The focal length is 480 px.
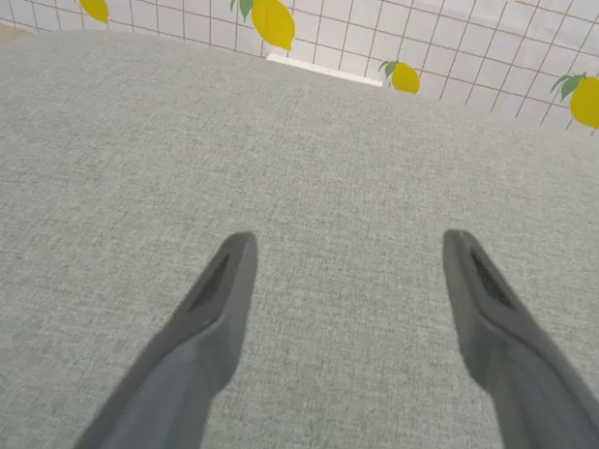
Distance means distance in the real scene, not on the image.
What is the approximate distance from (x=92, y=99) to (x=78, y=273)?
144 millimetres

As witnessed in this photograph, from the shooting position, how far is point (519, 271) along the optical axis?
0.717ft

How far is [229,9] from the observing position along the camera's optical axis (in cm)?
83.6

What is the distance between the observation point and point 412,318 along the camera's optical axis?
19.2 centimetres

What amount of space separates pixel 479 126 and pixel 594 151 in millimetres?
89

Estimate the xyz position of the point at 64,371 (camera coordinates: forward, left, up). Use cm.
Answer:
(15.9, 7.7, -4.8)

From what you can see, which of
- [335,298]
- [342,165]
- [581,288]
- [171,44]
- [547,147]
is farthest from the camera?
[171,44]

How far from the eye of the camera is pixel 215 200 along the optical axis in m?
0.227

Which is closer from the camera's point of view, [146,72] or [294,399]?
[294,399]

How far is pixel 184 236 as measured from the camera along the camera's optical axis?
208 millimetres

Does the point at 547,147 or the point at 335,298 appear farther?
the point at 547,147

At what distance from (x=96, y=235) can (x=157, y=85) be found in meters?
0.142

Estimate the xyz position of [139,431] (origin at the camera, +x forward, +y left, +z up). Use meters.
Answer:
(0.066, 0.022, -0.028)

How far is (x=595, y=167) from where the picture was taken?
31.0 cm

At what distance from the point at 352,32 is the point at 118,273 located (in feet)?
2.428

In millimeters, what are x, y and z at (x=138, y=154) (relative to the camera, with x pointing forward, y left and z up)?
(249, 83, 37)

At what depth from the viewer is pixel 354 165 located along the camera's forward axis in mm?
264

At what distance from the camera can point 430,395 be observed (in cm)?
16.8

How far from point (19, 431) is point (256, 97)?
9.12 inches

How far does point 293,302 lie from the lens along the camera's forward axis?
0.190m

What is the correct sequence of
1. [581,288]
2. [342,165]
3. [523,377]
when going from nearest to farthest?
[523,377] → [581,288] → [342,165]

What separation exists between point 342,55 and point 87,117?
65.8cm

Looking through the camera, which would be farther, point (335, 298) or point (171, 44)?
point (171, 44)
